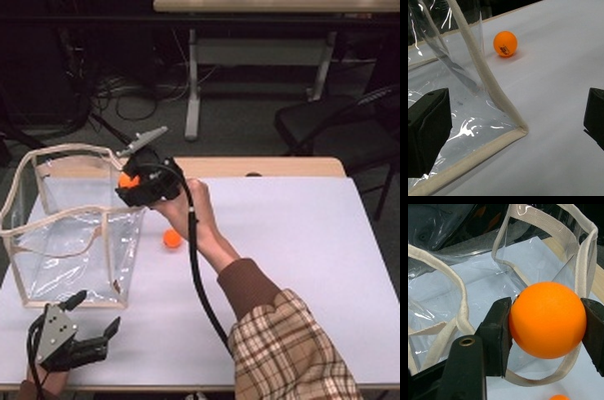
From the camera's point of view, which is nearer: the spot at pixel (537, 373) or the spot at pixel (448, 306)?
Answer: the spot at pixel (537, 373)
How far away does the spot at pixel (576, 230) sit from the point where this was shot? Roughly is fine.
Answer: 203 millimetres
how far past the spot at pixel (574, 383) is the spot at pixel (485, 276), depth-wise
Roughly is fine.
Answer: 124 millimetres
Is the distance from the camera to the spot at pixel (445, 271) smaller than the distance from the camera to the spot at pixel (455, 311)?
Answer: yes
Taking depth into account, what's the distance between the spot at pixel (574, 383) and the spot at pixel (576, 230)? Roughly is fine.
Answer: 226 millimetres
